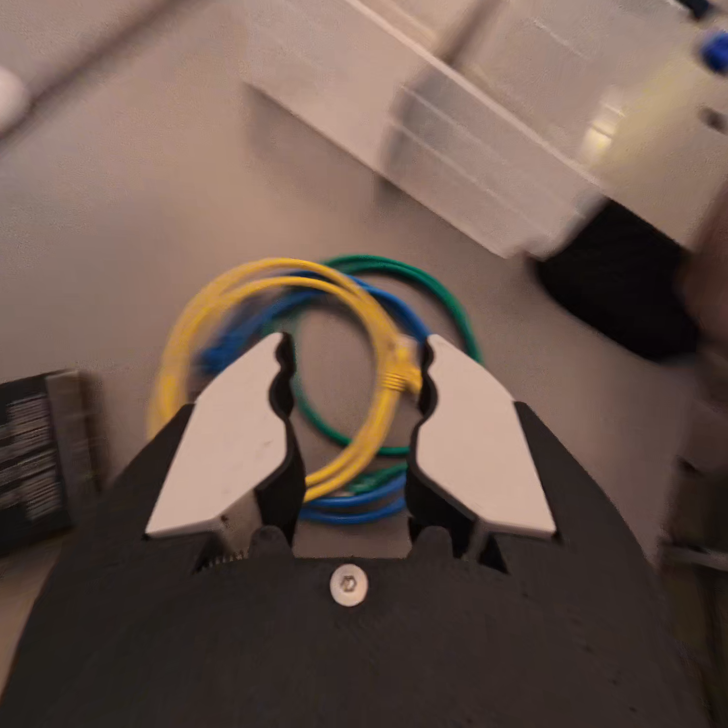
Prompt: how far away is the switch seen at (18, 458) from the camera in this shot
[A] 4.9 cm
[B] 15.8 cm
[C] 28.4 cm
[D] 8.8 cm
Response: [B]

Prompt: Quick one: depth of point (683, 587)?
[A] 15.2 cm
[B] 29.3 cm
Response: [B]

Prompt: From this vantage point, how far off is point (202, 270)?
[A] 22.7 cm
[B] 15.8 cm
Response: [A]

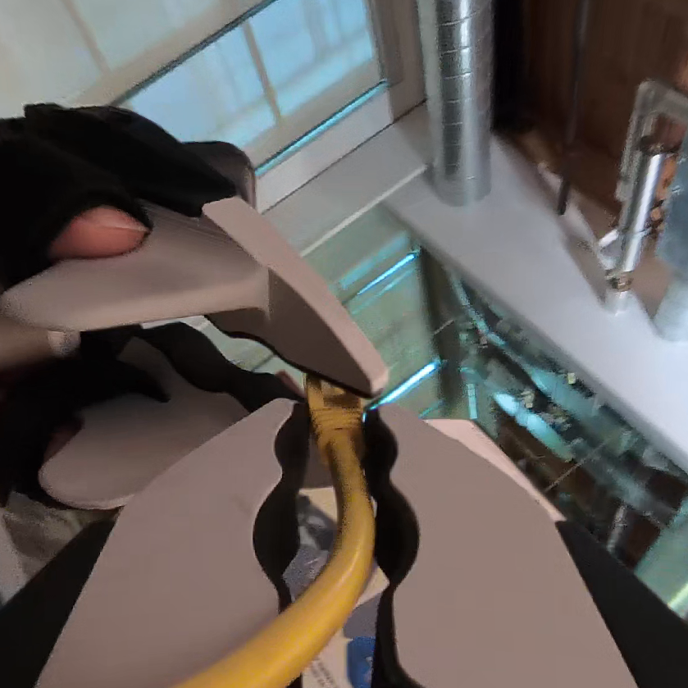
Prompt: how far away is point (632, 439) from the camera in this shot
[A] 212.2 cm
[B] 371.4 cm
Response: [B]

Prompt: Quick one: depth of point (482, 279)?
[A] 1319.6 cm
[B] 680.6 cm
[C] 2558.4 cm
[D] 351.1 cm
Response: [D]

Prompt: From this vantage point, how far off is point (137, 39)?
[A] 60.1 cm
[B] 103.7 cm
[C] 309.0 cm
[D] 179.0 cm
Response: [C]

